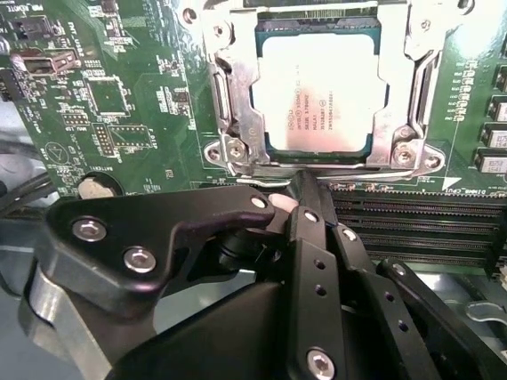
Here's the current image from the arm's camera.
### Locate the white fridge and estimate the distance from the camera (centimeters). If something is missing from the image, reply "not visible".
not visible

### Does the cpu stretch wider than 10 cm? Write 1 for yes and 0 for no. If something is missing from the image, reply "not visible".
0

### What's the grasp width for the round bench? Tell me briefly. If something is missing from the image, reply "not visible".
not visible

